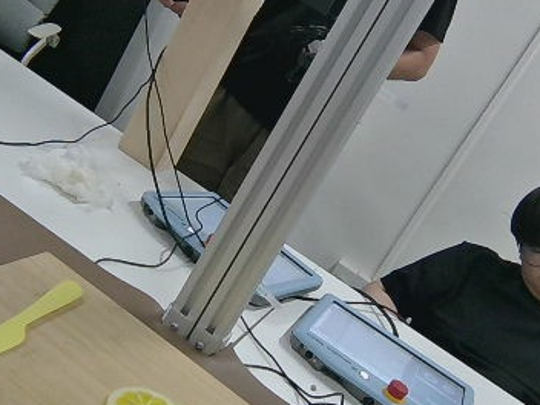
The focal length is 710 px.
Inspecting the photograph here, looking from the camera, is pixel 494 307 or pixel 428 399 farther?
pixel 494 307

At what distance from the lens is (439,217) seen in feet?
8.330

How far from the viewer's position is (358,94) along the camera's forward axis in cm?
62.4

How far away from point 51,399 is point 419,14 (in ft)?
1.399

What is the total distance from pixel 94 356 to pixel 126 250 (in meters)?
0.475

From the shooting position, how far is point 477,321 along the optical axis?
1.510 metres

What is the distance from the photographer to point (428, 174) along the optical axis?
99.51 inches

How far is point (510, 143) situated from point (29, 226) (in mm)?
1997

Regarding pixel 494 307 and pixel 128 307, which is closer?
pixel 128 307

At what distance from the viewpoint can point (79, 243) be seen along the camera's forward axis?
3.314 ft

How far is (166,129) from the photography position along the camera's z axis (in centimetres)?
138.4

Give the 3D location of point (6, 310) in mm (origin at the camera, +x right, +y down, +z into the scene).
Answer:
(-219, 90, 591)

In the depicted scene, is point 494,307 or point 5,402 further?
point 494,307

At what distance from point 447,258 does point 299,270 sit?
51.0 cm

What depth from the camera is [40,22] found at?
2.600m

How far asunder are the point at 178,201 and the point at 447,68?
1508 mm

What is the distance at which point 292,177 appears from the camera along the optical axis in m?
0.652

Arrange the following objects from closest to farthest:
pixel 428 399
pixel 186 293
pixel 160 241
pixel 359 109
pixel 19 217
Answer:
pixel 359 109 < pixel 186 293 < pixel 19 217 < pixel 428 399 < pixel 160 241

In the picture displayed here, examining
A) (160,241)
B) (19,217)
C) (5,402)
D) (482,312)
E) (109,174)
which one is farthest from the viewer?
(482,312)

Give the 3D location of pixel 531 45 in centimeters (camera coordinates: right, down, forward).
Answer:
(87.0, -52.3, 235.8)

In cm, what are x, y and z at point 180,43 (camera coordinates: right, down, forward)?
(-17.0, -30.0, 135.0)

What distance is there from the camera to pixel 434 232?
8.371ft

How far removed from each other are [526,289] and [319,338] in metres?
0.687
